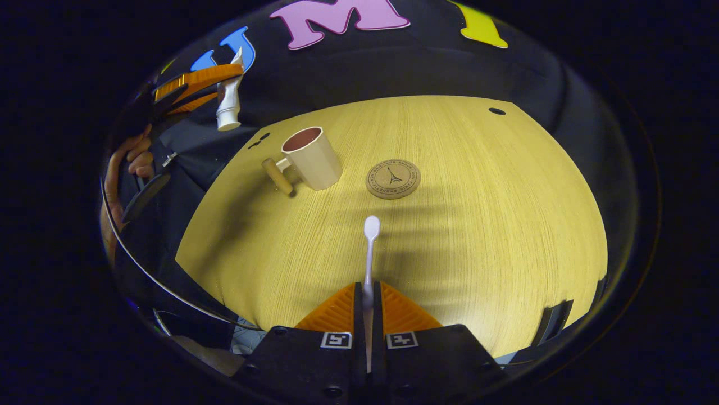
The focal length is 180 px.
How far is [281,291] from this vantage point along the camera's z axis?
221 millimetres

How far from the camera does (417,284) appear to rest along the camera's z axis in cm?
18.2

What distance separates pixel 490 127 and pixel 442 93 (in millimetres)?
265

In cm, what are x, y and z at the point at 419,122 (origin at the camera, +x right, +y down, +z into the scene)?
(14.3, -23.1, 37.4)

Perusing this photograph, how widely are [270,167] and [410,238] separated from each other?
0.24 m

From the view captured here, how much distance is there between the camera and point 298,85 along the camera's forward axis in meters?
0.47

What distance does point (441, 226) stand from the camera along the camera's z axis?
21.7 cm

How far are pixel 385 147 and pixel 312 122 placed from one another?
0.34m

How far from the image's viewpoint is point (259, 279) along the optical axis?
243 mm

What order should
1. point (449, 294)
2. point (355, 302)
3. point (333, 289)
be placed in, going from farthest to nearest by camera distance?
point (333, 289)
point (449, 294)
point (355, 302)

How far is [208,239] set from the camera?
35.1 centimetres

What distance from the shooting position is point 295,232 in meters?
0.28

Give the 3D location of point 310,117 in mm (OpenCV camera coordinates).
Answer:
(-184, -378, 571)

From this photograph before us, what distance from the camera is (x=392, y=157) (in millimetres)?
322

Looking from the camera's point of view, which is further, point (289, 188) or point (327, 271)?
point (289, 188)

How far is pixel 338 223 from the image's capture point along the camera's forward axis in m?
0.27

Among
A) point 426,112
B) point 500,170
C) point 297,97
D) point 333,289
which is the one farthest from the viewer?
point 297,97

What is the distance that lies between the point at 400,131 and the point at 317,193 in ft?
0.79

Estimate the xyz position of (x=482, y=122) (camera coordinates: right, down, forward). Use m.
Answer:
(0.300, -0.238, 0.321)

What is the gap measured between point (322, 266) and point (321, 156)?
0.19m

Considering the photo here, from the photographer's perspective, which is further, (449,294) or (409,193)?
(409,193)

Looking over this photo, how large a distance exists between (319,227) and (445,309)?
21.9cm

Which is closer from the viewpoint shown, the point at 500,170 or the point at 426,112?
the point at 500,170
